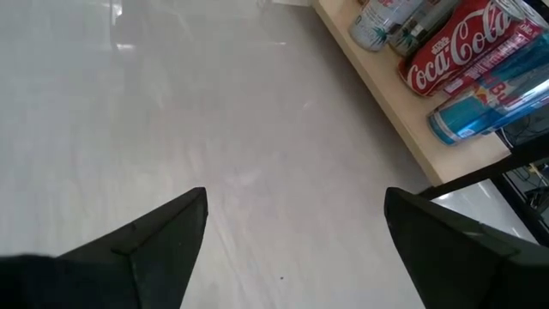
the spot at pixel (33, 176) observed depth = 0.197 metres.
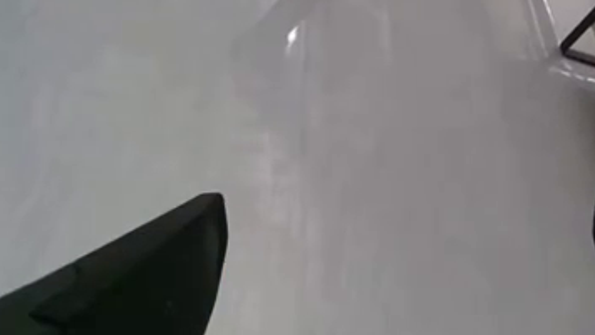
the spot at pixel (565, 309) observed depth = 0.291 metres.
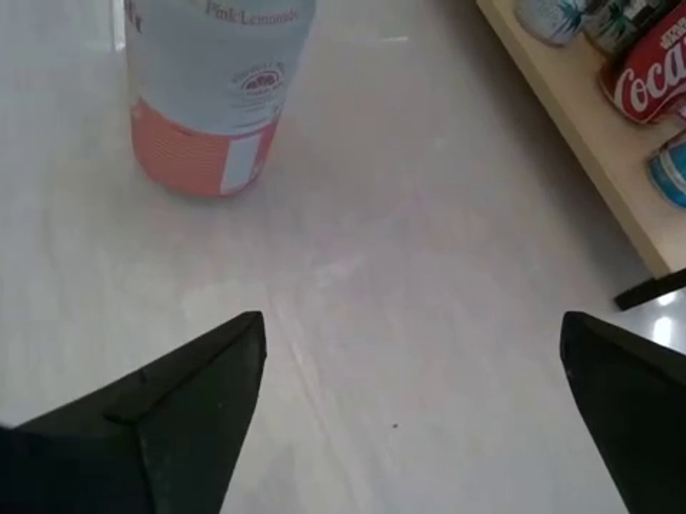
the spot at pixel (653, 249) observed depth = 0.293 metres.
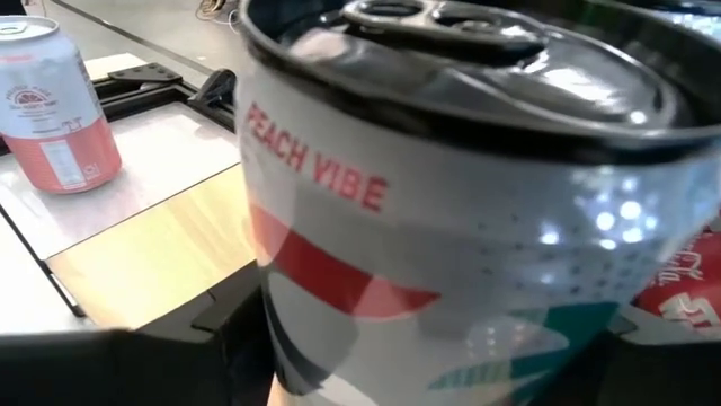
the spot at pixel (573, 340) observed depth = 0.061 metres.
